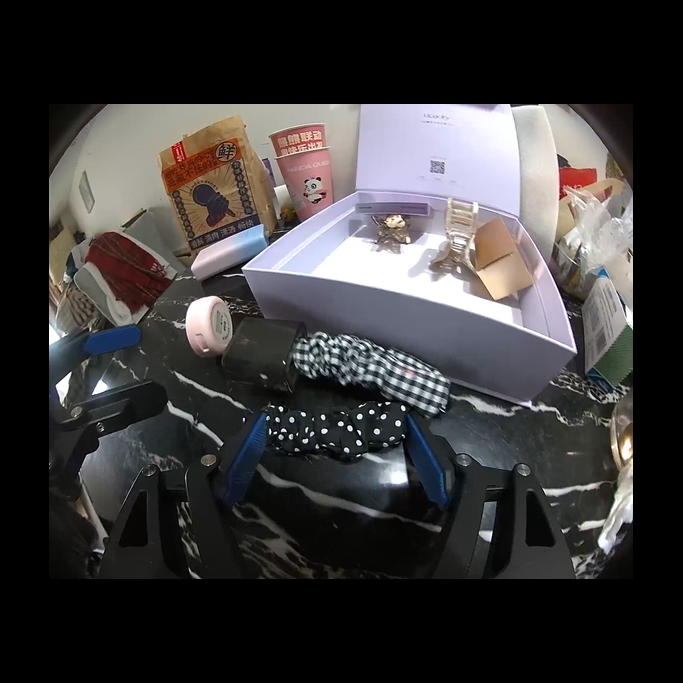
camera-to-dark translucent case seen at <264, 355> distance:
4.9 inches
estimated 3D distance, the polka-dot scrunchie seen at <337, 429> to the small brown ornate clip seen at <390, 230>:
8.5 inches
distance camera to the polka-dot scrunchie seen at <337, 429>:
4.2 inches
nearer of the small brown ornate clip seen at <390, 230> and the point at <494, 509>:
the point at <494, 509>
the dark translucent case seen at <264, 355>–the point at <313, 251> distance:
5.6 inches
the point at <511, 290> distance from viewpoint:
5.9 inches
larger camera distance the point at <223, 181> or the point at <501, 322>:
the point at <223, 181>
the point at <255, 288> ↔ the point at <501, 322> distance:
6.4 inches
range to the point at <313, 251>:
8.5 inches
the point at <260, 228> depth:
11.2 inches
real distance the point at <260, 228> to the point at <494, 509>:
15.6 inches
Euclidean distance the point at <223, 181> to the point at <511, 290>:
15.7 inches
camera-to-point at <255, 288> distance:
6.3 inches
